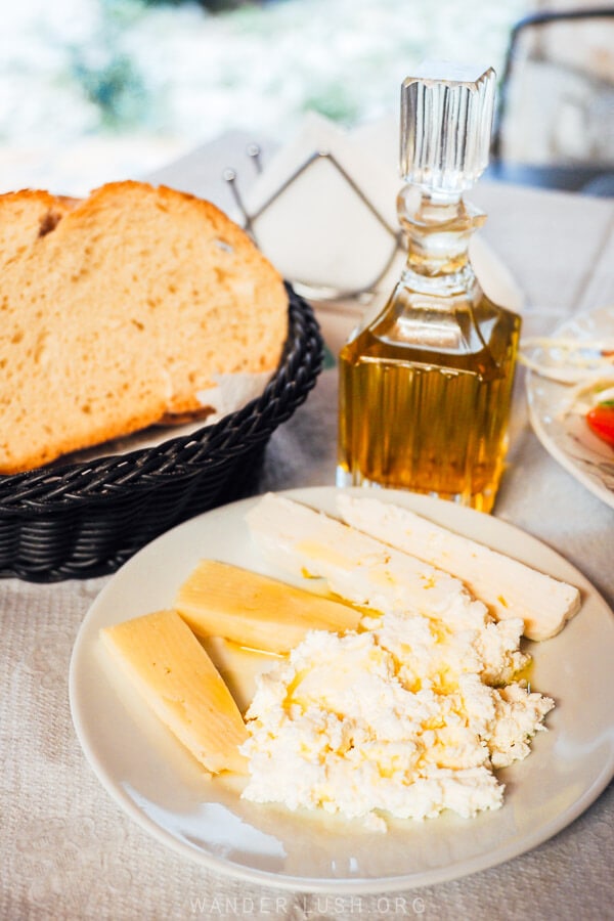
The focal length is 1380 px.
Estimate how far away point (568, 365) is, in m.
0.627
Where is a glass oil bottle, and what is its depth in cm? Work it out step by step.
Location: (432, 316)
Endpoints: (423, 491), (450, 68)
Span in the image = sqrt((450 - 423)^2 + (491 - 68)^2) = 424 px
True span ≈ 16.6 cm
Distance = focal length * true span / span in the image = 1380 * 16.6 / 424 = 54.0 cm
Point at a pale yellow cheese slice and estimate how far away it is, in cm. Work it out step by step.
Location: (257, 609)
Endpoints: (177, 595), (357, 625)
Span in the image = sqrt((357 - 177)^2 + (625 - 595)^2) = 182 px
True span ≈ 6.6 cm
Distance = focal length * true span / span in the image = 1380 * 6.6 / 182 = 50.0 cm
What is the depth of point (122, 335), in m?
0.569
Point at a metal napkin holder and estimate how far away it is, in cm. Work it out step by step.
Location: (279, 192)
Endpoints: (247, 156), (378, 282)
Span in the image = sqrt((378 - 247)^2 + (282 - 156)^2) = 182 px
True span ≈ 9.5 cm
Distance = focal length * true span / span in the image = 1380 * 9.5 / 182 = 72.0 cm
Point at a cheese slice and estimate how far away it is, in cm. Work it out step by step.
Location: (470, 566)
Endpoints: (339, 496), (570, 617)
Span in the image = sqrt((570 - 339)^2 + (617 - 496)^2) = 261 px
True span ≈ 9.6 cm
Distance = focal length * true span / span in the image = 1380 * 9.6 / 261 = 50.8 cm
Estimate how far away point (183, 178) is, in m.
0.891
